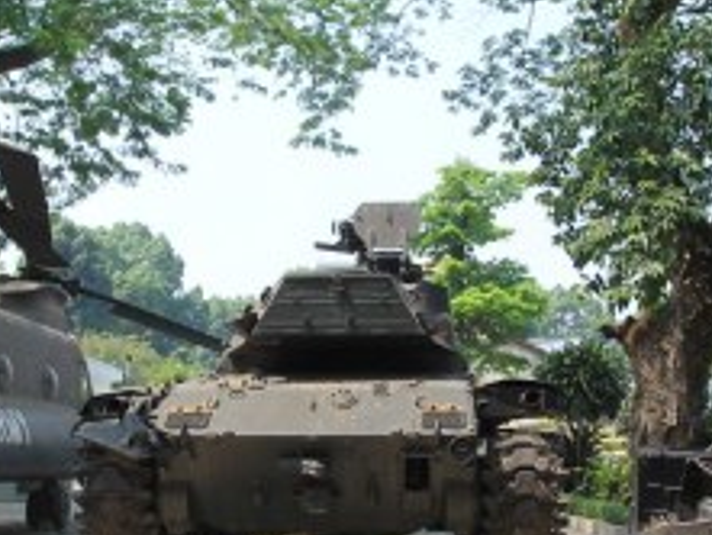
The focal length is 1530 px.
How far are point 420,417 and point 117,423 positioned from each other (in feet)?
6.10

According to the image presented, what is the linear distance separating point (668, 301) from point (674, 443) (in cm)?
180

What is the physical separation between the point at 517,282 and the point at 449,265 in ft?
7.58

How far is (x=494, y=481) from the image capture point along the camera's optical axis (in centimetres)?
845

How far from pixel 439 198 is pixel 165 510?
3167 centimetres

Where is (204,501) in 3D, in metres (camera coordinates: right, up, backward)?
(-0.86, -1.33, -8.63)

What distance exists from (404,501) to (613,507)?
1095 centimetres

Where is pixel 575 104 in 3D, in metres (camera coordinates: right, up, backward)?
(2.48, 1.85, -17.53)

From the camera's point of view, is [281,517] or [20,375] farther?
[20,375]

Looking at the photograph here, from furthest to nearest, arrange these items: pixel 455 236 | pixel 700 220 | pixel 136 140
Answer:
1. pixel 455 236
2. pixel 136 140
3. pixel 700 220

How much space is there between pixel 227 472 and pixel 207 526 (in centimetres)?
78

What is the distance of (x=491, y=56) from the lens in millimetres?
20974

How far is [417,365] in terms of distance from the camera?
33.7ft

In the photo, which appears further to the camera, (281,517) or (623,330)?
(623,330)

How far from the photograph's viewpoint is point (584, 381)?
86.1 feet

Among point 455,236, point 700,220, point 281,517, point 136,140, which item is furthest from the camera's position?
point 455,236

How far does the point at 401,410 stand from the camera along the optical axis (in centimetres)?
862

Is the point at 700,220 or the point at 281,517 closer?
the point at 281,517

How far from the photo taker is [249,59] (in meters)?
23.3

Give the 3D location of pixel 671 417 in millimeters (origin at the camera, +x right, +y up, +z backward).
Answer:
(3761, -1794, -18380)

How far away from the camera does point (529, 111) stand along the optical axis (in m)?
19.9

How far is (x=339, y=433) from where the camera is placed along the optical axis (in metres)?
8.37

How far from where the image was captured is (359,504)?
27.9ft
